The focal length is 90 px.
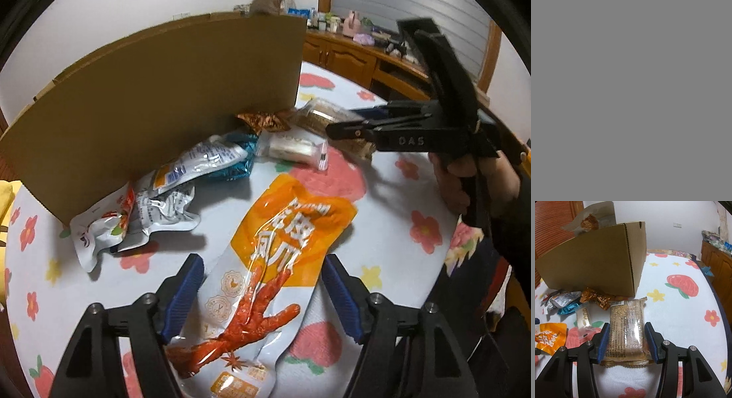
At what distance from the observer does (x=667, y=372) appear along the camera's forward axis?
4.3cm

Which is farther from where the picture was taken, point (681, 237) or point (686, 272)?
point (681, 237)

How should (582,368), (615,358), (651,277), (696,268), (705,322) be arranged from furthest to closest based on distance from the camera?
1. (696,268)
2. (651,277)
3. (705,322)
4. (615,358)
5. (582,368)

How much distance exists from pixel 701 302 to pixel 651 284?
0.108 metres

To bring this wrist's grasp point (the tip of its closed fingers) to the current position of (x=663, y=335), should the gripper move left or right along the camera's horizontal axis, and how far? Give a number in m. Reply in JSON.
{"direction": "right", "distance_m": 0.049}

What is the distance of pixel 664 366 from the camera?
5.0 centimetres

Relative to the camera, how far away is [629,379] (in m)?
0.078

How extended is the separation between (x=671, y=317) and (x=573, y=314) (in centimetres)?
17.3

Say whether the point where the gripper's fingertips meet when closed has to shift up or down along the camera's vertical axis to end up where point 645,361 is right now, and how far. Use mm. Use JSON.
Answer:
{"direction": "down", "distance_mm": 32}

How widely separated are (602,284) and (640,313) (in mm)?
90

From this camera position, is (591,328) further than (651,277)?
No

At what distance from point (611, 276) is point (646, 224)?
1929 millimetres

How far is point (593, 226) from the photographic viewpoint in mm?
77

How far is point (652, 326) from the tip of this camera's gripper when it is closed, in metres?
0.041

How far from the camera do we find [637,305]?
0.387 feet

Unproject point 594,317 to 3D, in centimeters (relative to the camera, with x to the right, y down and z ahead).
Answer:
(-6.4, 2.9, 14.5)

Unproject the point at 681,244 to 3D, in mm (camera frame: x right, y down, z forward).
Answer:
(1008, -1139, 1509)

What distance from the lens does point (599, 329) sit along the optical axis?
12.7 cm

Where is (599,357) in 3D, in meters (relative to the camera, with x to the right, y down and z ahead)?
(-0.026, 0.046, 0.060)

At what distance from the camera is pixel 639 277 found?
184 mm

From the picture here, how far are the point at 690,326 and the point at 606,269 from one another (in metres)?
0.151

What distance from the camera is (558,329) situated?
11.6 centimetres

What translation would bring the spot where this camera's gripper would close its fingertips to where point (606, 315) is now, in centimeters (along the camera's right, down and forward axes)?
(-3.5, -1.3, 1.7)

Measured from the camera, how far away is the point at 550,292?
0.670 ft

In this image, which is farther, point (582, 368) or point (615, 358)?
point (615, 358)

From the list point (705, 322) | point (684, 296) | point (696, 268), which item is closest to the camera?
point (705, 322)

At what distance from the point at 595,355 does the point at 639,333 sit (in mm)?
52
